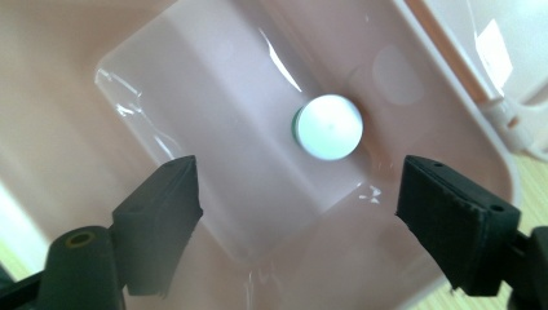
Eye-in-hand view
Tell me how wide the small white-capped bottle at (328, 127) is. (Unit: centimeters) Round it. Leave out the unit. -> 4
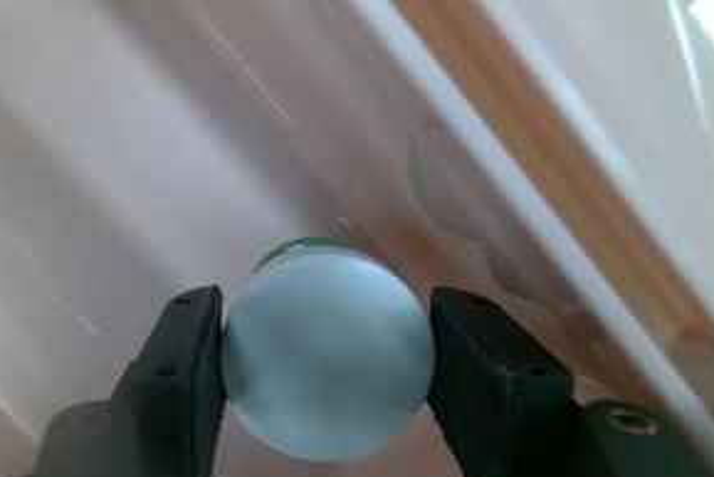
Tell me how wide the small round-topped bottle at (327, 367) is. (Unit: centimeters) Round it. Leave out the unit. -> 4
